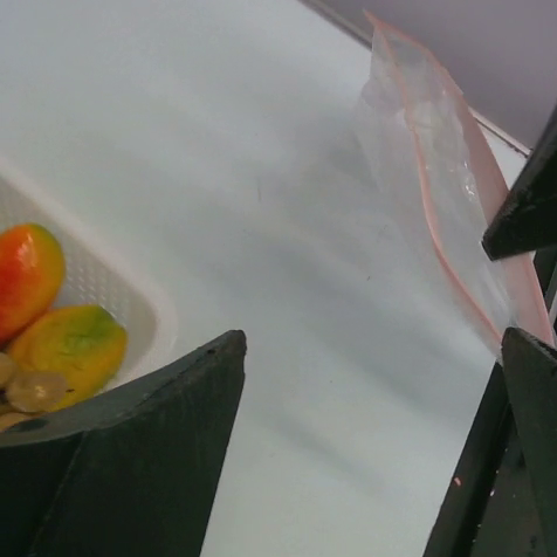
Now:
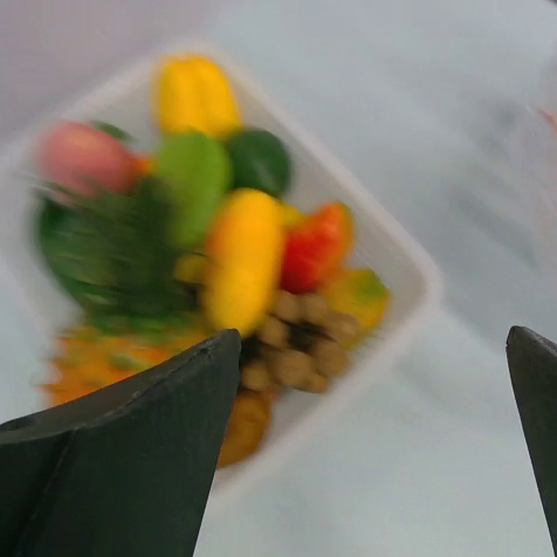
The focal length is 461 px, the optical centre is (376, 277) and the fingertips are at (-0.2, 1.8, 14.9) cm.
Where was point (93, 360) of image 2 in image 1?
out of view
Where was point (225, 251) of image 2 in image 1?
out of view
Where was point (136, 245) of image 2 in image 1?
out of view
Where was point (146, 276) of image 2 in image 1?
out of view
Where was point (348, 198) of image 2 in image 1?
[50, 223]
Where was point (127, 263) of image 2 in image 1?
out of view
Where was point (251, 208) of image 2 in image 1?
out of view
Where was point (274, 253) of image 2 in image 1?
out of view
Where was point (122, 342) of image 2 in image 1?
out of view
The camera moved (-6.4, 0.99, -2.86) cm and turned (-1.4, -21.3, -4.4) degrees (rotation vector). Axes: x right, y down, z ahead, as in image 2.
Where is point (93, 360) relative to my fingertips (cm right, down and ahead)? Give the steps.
Same point in image 1: out of view, so can't triangulate
Estimated depth ≈ 25.2 cm
Right of the camera ≈ -15.7 cm
Down from the camera ≈ 4.7 cm
From the fingertips = (right, down, depth) - fingertips = (-15.7, 4.7, 25.2) - (-0.2, 1.8, 14.9) = (-15.5, 2.9, 10.3) cm
Would closing now pinch that exact spot? no
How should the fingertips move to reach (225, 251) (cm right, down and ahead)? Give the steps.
Same point in image 1: out of view, so can't triangulate
Estimated depth ≈ 33.0 cm
Right of the camera = (x - centre x) * depth / focal length = (225 - 376) * 33.0 / 461 = -10.8 cm
Down from the camera = (y - centre y) * depth / focal length = (251 - 277) * 33.0 / 461 = -1.9 cm
From the fingertips = (right, down, depth) - fingertips = (-10.8, -1.9, 33.0) - (-0.2, 1.8, 14.9) = (-10.6, -3.7, 18.1) cm
Would closing now pinch that exact spot? no
